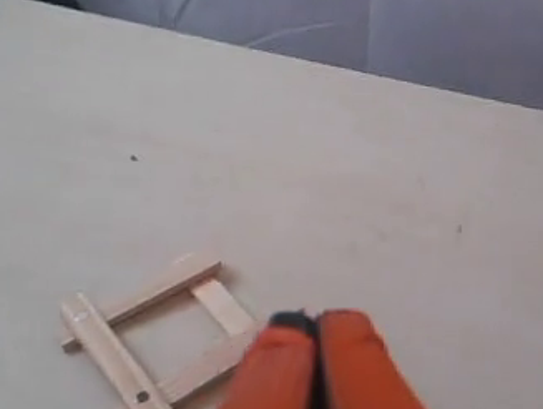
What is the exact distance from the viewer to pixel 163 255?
0.573 m

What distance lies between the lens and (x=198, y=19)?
941mm

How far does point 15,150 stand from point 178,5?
0.349 meters

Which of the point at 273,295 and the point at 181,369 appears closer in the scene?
the point at 181,369

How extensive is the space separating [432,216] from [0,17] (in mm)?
483

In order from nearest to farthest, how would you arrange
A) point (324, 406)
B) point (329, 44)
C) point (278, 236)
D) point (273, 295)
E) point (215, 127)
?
point (324, 406)
point (273, 295)
point (278, 236)
point (215, 127)
point (329, 44)

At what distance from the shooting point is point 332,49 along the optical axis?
88.8 cm

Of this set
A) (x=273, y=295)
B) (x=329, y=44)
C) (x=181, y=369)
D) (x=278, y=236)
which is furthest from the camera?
(x=329, y=44)

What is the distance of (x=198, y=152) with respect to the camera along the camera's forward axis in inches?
25.97

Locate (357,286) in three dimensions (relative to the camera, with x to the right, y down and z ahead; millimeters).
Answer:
(58, 55, 550)

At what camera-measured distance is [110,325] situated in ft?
1.723

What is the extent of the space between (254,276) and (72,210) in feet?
0.489

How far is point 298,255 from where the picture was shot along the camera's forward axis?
0.573 metres

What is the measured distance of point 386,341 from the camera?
0.516 meters

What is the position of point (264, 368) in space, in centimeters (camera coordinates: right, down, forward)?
(-0.1, 1.9, 9.9)

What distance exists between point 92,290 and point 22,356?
2.42 inches

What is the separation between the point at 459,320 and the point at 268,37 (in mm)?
484

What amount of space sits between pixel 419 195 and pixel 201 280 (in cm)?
18.3

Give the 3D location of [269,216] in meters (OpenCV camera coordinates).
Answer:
(-0.001, 0.009, 0.603)

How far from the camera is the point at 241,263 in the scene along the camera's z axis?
1.862 feet

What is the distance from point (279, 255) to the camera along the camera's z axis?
22.55 inches

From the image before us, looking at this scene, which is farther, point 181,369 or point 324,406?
point 181,369

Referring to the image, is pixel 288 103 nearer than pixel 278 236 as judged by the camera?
No
